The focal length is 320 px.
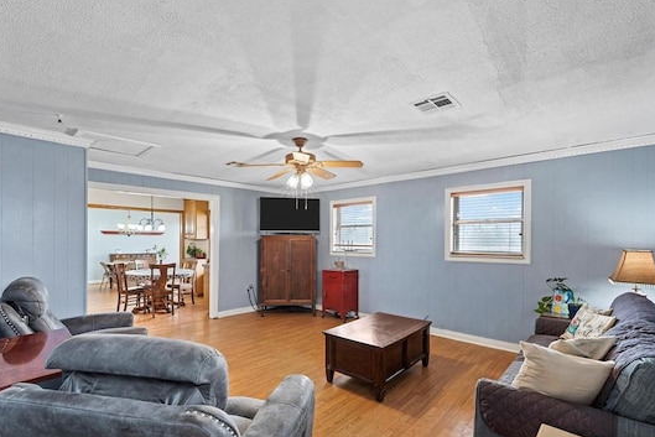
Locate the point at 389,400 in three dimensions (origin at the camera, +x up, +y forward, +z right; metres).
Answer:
(-1.63, 2.73, 0.55)

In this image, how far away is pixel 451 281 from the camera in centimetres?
455

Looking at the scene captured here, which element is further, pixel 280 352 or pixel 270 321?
pixel 270 321

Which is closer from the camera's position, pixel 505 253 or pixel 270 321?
pixel 505 253

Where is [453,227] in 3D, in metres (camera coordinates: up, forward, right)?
(-0.14, 4.64, 1.86)

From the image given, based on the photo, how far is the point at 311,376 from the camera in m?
3.21

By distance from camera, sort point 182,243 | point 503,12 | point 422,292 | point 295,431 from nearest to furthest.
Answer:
point 295,431
point 503,12
point 422,292
point 182,243

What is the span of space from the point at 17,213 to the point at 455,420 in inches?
175

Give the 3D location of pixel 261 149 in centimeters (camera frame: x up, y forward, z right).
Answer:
(79, 375, -76)

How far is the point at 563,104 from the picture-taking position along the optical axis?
8.34 feet

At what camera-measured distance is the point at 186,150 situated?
12.6ft

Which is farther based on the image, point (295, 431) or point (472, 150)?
point (472, 150)

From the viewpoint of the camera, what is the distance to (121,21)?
1.64 metres

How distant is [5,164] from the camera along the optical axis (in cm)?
313

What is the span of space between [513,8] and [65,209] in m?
4.25

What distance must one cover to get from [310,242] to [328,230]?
1.48 ft

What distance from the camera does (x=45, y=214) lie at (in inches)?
131

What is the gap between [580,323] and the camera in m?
2.58

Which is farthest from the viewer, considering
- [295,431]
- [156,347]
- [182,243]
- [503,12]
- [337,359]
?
[182,243]

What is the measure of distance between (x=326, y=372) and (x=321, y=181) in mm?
3538

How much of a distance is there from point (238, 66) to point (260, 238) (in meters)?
4.56

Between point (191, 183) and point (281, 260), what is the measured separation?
2093 millimetres

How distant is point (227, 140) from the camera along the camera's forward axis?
11.3ft
